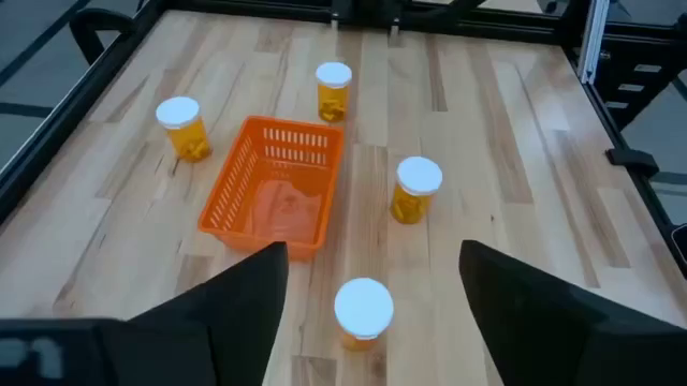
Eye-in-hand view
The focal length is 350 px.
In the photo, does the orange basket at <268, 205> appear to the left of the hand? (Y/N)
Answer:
Y
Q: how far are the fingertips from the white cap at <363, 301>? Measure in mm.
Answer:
169 mm, roughly.
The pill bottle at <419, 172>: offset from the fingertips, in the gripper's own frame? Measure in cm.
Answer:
The hand-frame displacement from the fingertips to the pill bottle at <419, 172> is 6.2 cm to the right, 4.0 cm down and 23.8 cm forward.
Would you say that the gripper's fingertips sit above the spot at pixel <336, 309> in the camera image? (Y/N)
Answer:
Y.
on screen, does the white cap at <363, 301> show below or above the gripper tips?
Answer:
The white cap at <363, 301> appears below the gripper tips in the picture.
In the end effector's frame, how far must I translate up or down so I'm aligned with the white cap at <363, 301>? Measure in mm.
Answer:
In the end effector's frame, the vertical correction needed to align with the white cap at <363, 301> is 112 mm down.
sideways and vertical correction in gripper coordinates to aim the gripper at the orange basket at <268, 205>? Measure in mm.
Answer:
You'd move 97 mm to the left and 87 mm down.
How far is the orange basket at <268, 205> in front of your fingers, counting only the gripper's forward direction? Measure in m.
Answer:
It's 0.265 m.
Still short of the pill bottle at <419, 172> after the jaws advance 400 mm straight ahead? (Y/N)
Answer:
N
